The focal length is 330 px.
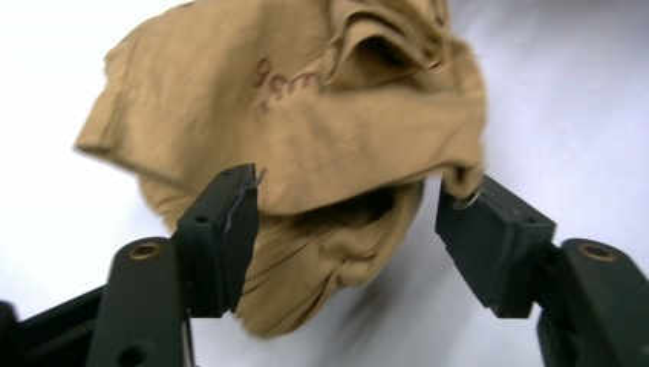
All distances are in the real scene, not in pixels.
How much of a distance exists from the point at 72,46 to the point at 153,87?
0.504 feet

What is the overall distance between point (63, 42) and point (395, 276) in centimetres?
24.5

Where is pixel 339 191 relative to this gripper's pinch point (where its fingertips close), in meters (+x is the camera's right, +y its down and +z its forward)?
(-0.006, 0.000, -0.017)

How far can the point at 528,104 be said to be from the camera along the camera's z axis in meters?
0.17

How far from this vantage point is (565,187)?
0.14m

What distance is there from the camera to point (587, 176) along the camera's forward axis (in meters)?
0.15

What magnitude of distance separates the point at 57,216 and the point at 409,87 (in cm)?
17.0

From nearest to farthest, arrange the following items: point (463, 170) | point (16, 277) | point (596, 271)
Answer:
point (596, 271)
point (463, 170)
point (16, 277)

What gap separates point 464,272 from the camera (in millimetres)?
85

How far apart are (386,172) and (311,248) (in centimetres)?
3.6

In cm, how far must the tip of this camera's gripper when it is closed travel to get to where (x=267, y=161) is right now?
3.1

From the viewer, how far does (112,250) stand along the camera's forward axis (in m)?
0.15

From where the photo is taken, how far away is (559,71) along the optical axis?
172 mm

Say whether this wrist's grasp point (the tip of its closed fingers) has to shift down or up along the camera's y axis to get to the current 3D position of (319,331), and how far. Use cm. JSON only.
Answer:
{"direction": "down", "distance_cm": 5.5}

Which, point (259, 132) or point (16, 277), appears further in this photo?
point (16, 277)

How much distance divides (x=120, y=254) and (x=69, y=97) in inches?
6.87

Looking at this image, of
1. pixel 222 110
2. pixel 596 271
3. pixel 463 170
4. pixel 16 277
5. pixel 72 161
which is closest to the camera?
pixel 596 271

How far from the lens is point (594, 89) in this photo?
16.6 cm

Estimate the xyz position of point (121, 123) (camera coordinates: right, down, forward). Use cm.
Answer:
(-6.4, -1.9, 10.4)

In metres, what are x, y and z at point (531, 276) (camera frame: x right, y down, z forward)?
(0.045, 0.020, 0.072)

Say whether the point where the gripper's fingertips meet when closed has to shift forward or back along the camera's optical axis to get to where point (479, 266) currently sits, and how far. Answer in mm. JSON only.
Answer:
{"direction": "back", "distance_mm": 32}

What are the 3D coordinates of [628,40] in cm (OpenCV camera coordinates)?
(16.3, -7.7, 17.7)

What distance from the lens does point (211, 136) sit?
0.11 meters

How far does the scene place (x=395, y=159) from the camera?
0.09m

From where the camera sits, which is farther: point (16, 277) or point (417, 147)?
point (16, 277)

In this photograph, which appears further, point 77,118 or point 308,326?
point 77,118

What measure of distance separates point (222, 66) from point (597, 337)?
0.375ft
